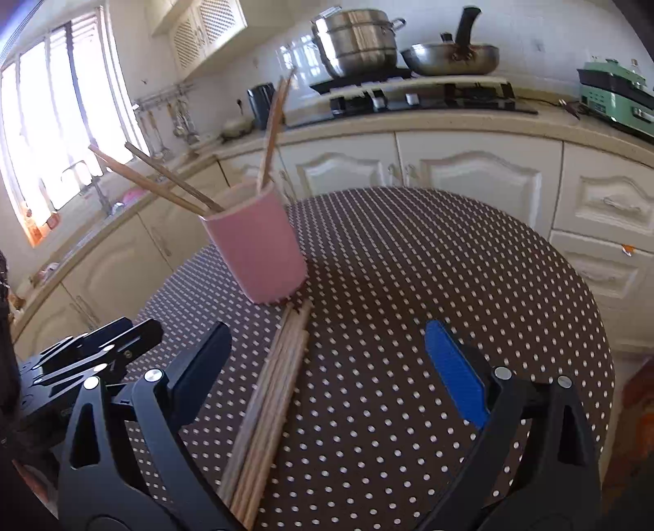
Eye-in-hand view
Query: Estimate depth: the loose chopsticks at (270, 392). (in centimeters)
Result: 17.1 cm
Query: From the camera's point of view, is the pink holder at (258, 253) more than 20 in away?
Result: no
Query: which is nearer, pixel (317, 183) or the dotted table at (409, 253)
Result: the dotted table at (409, 253)
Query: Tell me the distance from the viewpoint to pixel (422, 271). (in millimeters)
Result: 238 mm
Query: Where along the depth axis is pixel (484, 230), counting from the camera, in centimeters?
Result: 25.9 cm
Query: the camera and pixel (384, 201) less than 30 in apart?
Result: yes
